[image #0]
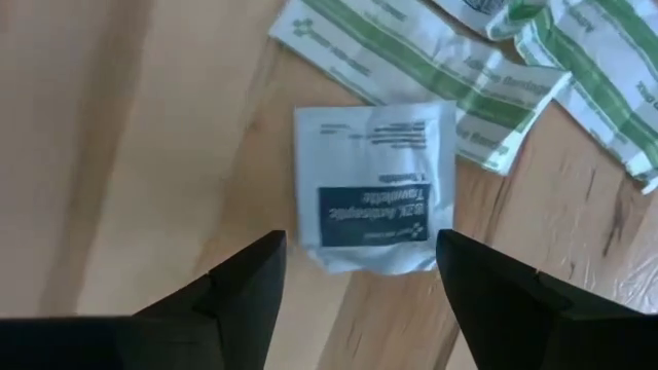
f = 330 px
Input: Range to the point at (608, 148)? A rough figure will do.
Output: 11 cm
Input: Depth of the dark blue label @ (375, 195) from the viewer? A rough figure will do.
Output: 11 cm
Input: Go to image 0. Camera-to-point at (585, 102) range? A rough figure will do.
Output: 11 cm
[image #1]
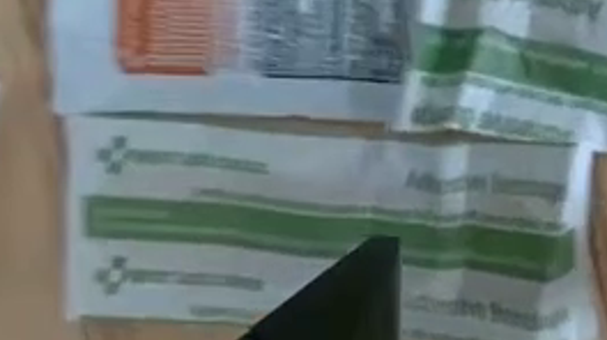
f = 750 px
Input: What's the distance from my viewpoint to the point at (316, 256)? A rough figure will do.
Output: 12 cm
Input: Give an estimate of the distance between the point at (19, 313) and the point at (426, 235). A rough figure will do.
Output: 7 cm
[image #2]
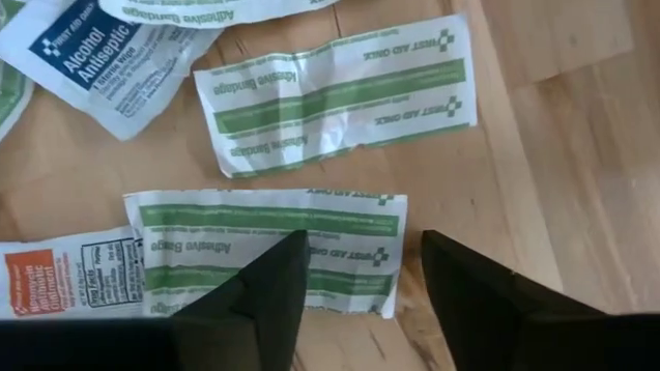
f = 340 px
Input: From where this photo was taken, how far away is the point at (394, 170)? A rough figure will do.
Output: 9 cm
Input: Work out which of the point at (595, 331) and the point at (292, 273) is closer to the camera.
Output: The point at (595, 331)
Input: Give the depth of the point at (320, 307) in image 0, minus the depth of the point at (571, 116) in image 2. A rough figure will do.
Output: 2 cm
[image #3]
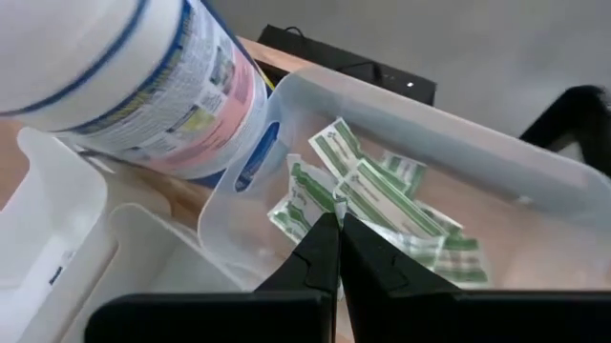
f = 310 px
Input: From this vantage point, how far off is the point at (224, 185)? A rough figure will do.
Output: 21 cm
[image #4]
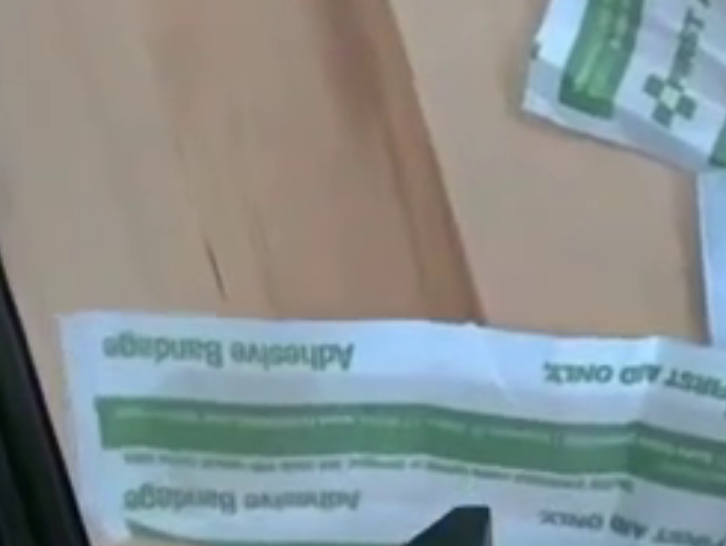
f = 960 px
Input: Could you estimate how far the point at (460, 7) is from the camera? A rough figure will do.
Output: 12 cm
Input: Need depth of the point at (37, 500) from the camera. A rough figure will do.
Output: 18 cm
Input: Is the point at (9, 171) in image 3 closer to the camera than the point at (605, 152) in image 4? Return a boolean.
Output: False
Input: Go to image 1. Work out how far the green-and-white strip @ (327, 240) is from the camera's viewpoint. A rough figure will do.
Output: 12 cm
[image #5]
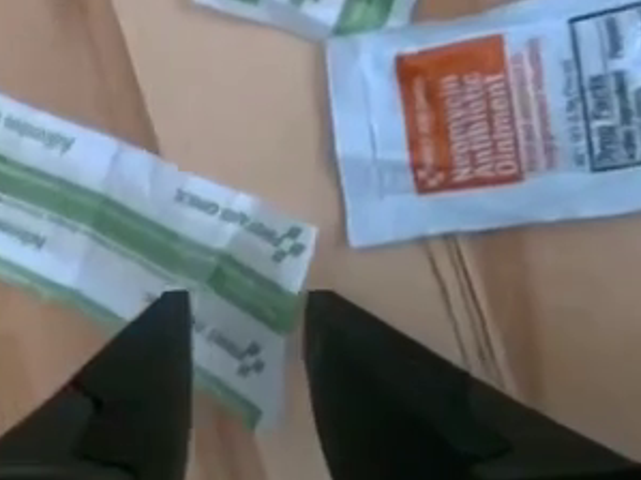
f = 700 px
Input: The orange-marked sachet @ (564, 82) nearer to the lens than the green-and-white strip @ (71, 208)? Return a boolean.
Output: True
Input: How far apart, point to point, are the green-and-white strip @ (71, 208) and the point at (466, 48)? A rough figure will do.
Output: 7 cm
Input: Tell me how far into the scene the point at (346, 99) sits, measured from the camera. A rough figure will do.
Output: 11 cm
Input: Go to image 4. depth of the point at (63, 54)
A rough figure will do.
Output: 17 cm
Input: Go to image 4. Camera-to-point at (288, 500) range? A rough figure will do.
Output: 14 cm
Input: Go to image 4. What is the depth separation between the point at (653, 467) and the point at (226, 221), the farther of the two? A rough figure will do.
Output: 4 cm
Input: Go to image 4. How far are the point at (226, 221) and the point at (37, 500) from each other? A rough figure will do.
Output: 7 cm
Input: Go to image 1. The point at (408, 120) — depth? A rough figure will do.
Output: 11 cm
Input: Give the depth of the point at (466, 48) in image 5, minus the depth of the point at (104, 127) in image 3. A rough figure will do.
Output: -4 cm
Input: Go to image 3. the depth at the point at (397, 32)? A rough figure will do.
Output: 118 cm
